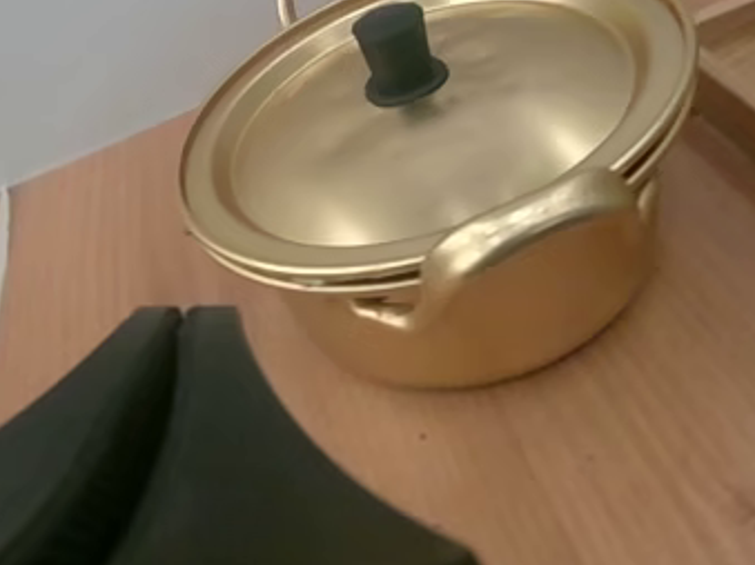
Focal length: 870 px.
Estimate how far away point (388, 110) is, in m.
0.27
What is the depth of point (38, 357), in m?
0.37
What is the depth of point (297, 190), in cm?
26.9
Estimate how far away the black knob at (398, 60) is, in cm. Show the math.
Actual span ≈ 3.2 cm
Endpoints: (381, 7), (413, 104)
Apparent span = sqrt((413 - 381)^2 + (104 - 7)^2) = 102 px
Distance = focal length * actual span / apparent span = 870 * 3.2 / 102 = 27.3 cm
